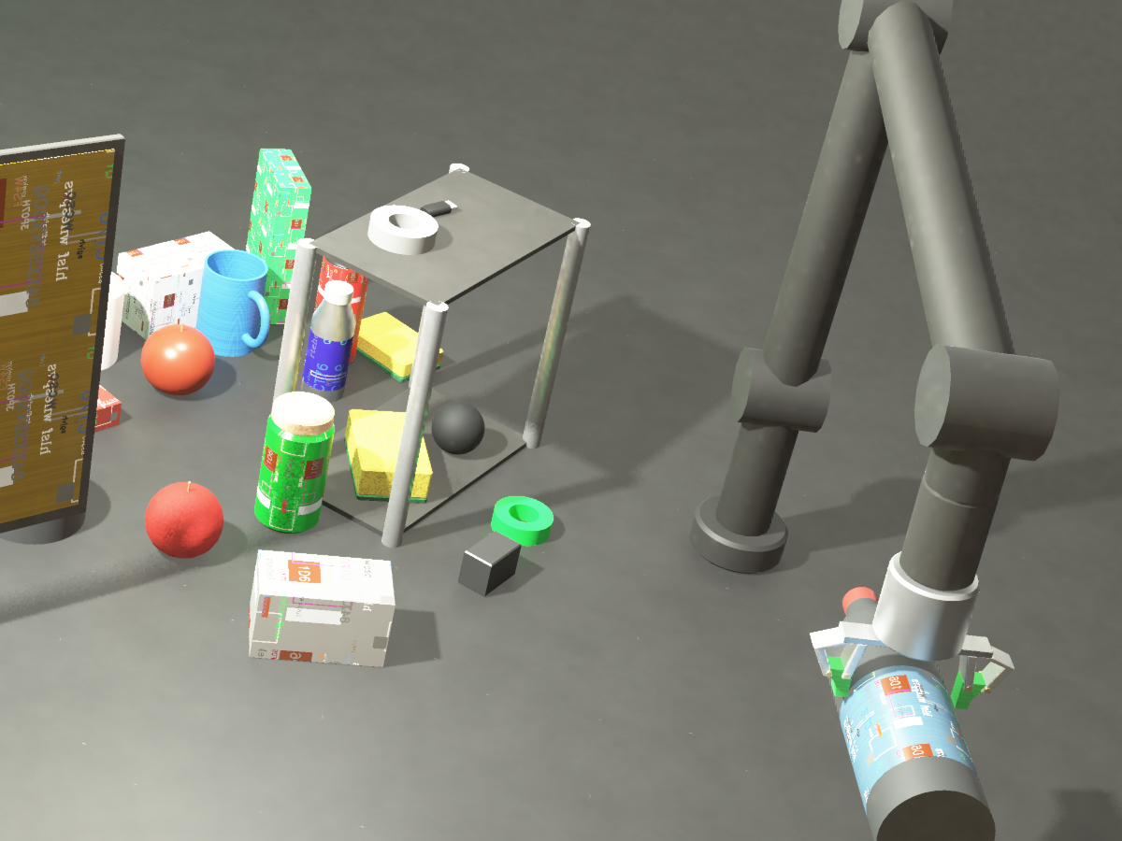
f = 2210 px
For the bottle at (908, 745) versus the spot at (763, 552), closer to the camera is the bottle at (908, 745).
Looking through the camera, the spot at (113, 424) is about 2.29 metres away.
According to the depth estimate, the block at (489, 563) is 2.15 metres from the camera.
